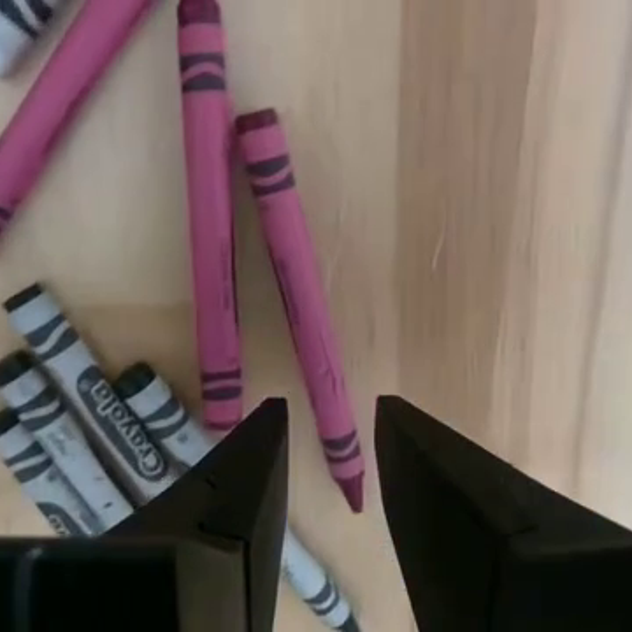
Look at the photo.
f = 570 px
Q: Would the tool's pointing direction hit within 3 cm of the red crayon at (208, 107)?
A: nope
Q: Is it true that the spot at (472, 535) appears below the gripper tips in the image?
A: yep
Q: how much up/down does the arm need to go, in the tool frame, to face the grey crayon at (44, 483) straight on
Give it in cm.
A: 1.8 cm down
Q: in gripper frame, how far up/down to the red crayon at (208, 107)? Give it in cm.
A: 5.5 cm up
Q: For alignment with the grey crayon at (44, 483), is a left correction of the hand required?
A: yep
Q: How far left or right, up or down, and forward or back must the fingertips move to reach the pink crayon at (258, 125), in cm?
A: 1.5 cm to the left, 5.2 cm up and 1.6 cm forward
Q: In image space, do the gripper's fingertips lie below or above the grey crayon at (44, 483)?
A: above
